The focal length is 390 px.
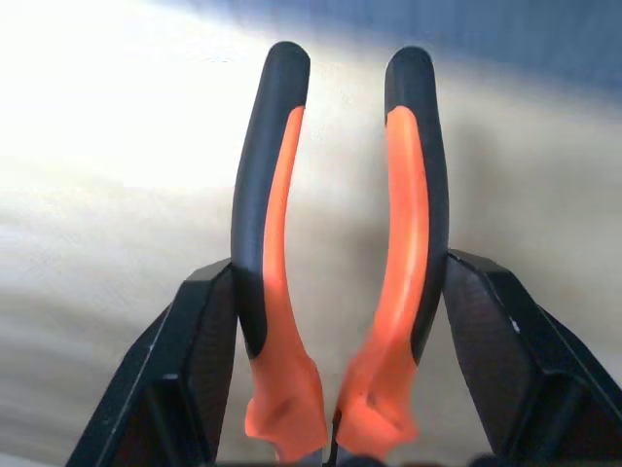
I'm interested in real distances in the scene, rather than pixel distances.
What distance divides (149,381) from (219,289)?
2.5 cm

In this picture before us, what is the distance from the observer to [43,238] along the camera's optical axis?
0.565ft

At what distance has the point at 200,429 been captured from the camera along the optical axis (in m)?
0.065

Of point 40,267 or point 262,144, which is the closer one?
point 262,144

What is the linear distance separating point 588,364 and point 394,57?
78mm

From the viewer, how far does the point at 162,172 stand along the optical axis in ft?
0.574

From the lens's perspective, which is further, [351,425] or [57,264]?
[57,264]

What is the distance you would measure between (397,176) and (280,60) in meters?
0.040

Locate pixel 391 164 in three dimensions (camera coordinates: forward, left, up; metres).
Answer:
(0.093, -0.019, 0.017)

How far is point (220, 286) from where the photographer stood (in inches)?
3.23

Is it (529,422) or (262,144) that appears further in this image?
(262,144)

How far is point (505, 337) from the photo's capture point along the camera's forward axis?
69mm

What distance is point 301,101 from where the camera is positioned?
0.091 metres

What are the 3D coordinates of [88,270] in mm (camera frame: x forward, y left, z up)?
(173, 102, -17)

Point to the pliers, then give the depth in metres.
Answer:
(408,214), 0.087 metres

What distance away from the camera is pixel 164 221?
6.76 inches

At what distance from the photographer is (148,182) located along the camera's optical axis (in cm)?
17.3
